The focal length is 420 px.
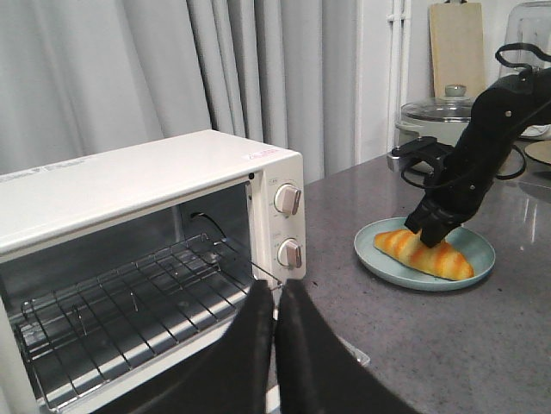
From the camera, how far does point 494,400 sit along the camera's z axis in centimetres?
41.3

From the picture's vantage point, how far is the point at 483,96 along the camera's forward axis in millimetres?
462

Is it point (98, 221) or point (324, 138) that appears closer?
point (98, 221)

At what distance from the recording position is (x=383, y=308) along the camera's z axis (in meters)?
0.55

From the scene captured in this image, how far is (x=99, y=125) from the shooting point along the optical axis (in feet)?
2.15

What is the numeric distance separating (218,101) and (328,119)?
32.0 centimetres

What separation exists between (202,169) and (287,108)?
1.589ft

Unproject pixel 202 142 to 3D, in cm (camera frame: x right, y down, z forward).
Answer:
(-10.0, -6.4, 57.9)

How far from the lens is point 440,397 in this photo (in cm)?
42.1

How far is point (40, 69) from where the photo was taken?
60.8 centimetres

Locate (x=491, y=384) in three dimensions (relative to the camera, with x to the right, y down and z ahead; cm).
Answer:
(21.7, 19.5, 43.1)

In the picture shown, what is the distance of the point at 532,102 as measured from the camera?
16.70 inches

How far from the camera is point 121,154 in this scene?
54.1cm

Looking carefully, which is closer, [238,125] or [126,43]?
[126,43]

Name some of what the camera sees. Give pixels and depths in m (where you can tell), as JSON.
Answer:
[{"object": "bread", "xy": [424, 254], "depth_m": 0.605}, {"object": "glass-lidded pot", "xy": [435, 116]}, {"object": "wooden board", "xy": [456, 44], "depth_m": 1.216}, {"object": "oven", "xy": [130, 181], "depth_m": 0.443}]

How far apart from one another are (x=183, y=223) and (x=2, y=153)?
0.26 meters

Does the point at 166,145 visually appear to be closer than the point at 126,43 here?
Yes

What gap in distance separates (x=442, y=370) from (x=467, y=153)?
24.2 cm
